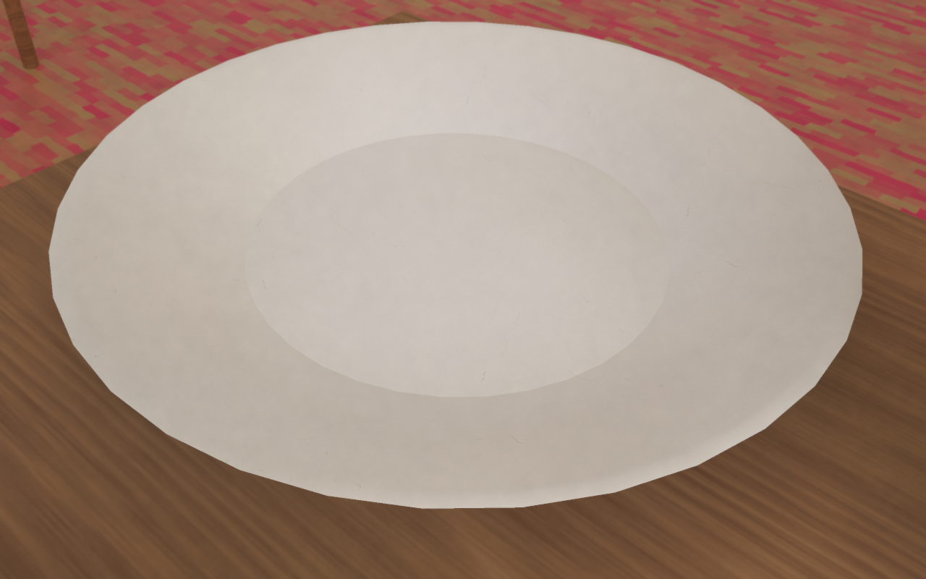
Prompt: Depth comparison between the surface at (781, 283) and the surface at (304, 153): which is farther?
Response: The surface at (304, 153) is more distant.

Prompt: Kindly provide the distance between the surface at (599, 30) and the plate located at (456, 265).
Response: About 173 cm.

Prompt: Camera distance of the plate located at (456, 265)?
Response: It's 23 cm away.

